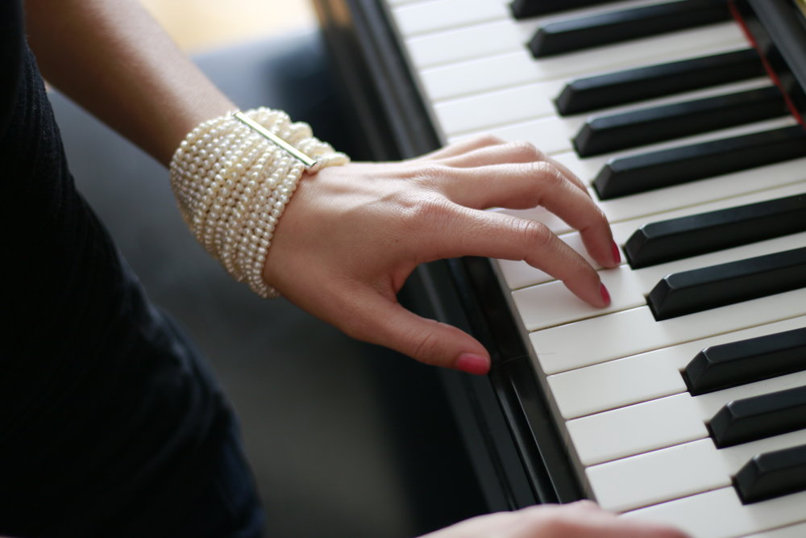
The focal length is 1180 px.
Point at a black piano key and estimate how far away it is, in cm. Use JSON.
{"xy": [678, 120], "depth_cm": 50.2}
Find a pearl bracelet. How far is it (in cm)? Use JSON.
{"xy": [243, 184], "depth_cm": 48.0}
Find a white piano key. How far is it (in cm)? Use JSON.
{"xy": [572, 60], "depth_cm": 52.7}
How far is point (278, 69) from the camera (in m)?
0.672
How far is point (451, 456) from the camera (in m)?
0.566
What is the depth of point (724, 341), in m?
0.444
